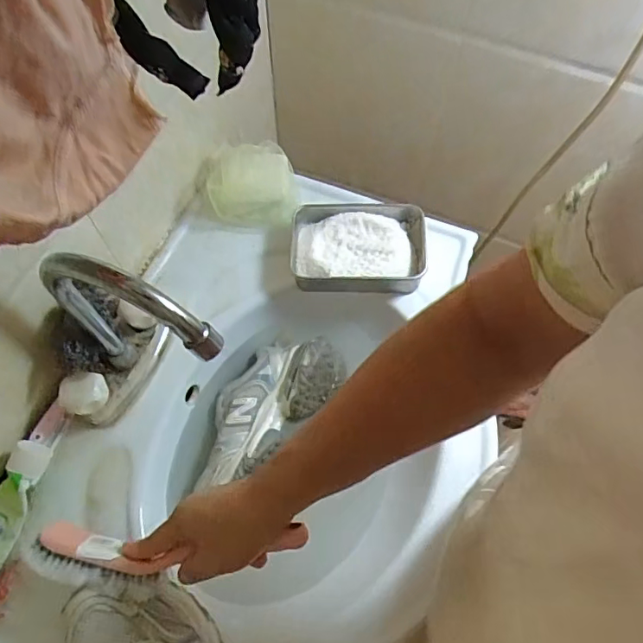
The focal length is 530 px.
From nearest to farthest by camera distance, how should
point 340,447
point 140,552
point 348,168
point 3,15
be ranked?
point 3,15
point 340,447
point 140,552
point 348,168

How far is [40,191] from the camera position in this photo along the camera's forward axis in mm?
258

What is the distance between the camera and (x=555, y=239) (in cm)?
25.4

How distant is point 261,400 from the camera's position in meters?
0.567

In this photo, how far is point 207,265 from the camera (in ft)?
2.027

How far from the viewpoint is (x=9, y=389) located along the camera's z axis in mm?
497

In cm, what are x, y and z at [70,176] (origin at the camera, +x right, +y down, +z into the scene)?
(-12.7, -7.3, 26.9)

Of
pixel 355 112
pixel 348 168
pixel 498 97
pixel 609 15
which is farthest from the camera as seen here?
pixel 348 168

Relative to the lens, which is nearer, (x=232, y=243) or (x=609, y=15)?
(x=609, y=15)

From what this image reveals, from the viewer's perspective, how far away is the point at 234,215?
62.2cm

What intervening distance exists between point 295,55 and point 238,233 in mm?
248

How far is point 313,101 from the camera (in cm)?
75.9

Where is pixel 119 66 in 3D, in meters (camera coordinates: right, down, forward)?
(-0.103, -0.130, 0.272)

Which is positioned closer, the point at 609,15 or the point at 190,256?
the point at 609,15

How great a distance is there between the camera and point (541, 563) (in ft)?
0.653

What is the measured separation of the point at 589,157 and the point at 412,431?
1.443 ft

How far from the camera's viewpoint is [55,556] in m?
0.432

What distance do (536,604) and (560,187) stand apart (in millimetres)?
554

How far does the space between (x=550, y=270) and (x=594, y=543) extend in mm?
126

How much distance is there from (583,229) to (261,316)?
409 mm

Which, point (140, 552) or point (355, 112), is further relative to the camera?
point (355, 112)

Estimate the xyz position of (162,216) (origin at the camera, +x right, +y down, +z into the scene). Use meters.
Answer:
(-0.185, -0.122, 0.618)

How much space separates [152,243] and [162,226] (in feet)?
0.081
